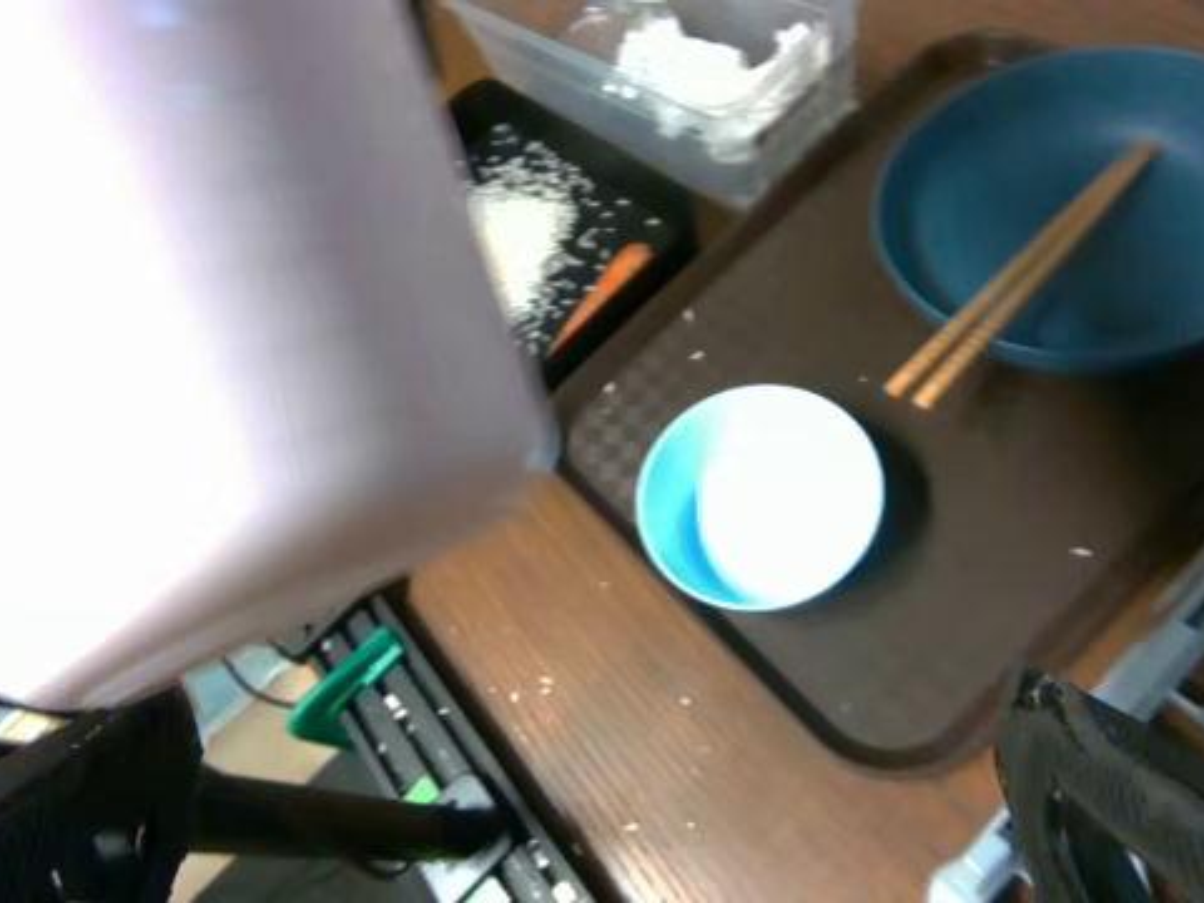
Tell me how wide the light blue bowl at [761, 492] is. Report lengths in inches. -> 4.9 in.
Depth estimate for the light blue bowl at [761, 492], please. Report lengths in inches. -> 17.7 in.
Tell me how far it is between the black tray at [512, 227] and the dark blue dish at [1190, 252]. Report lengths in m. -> 0.431 m.
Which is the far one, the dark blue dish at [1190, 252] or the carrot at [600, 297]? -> The carrot.
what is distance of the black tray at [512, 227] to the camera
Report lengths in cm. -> 63.1 cm.
